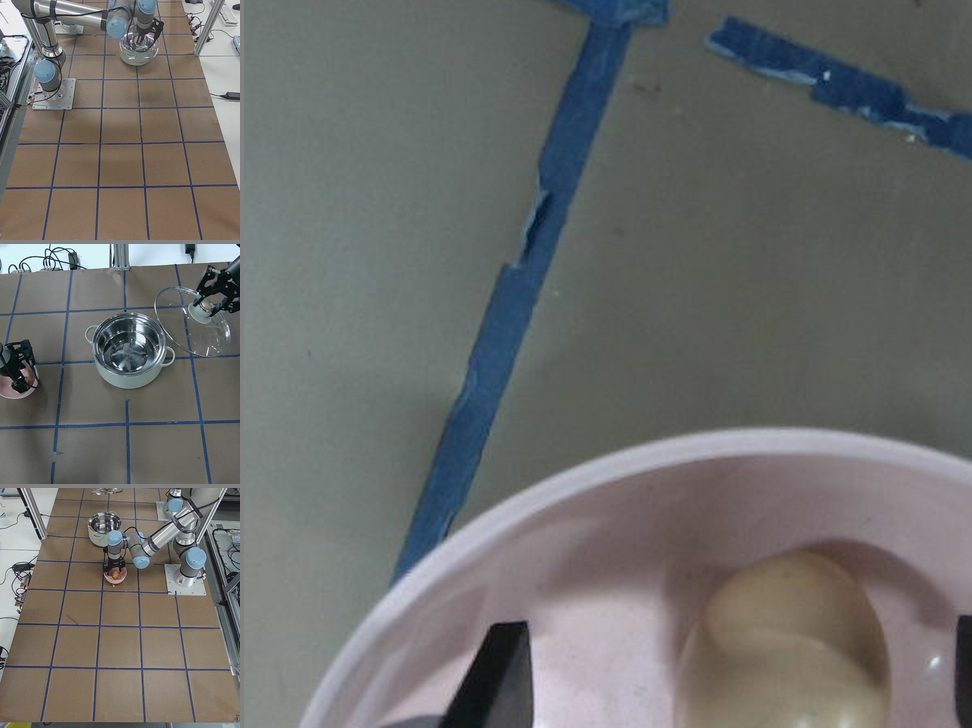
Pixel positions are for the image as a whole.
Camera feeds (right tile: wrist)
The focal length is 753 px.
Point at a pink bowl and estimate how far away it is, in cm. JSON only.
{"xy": [609, 533], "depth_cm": 16.5}
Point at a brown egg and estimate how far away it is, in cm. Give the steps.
Position in the image: (782, 665)
Edge pixels: (684, 656), (886, 656)
Apparent size = 886 − 684 = 202 px
Actual size ≈ 4.0 cm
Distance = focal length × actual size / apparent size = 753 × 4.0 / 202 = 14.9 cm
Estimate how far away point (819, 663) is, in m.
0.143
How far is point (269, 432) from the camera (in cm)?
17.4
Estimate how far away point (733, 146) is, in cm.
16.8
